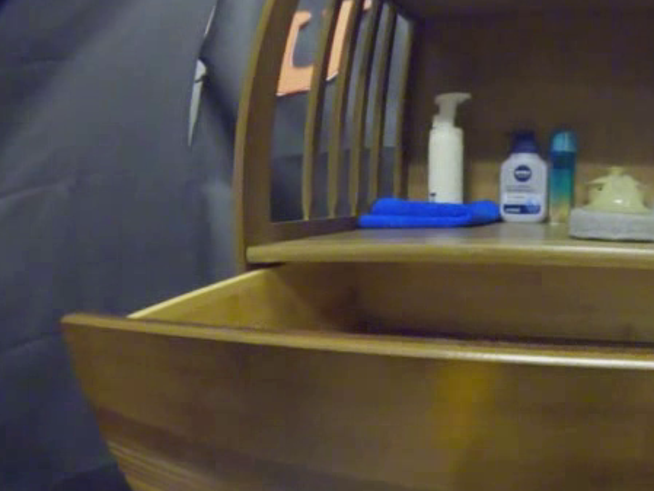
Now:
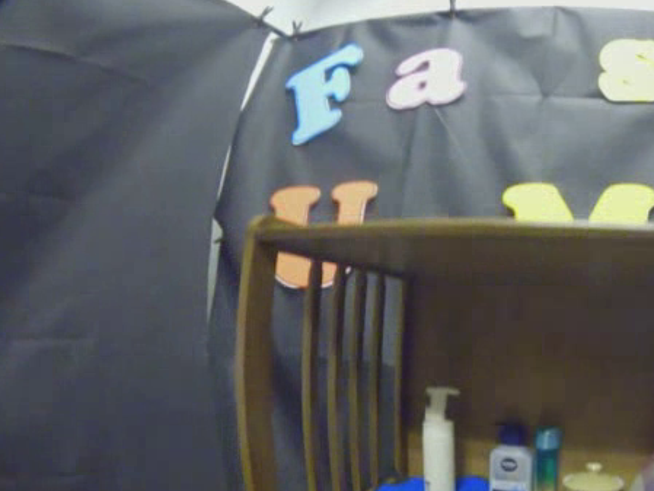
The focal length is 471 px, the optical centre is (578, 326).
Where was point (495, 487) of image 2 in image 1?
[508, 202]
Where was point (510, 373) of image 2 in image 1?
[522, 93]
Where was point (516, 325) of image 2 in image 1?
[528, 50]
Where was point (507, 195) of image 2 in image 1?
out of view
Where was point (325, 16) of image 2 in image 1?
out of view
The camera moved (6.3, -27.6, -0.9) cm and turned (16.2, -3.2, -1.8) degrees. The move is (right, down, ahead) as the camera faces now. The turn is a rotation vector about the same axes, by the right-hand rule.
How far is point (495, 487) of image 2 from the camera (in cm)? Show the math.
In image 1: (508, 202)
Lens distortion: too large to triangulate
Estimated depth ≈ 63.2 cm
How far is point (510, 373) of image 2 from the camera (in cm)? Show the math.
In image 1: (522, 93)
Lens distortion: too large to triangulate
Estimated depth ≈ 66.7 cm
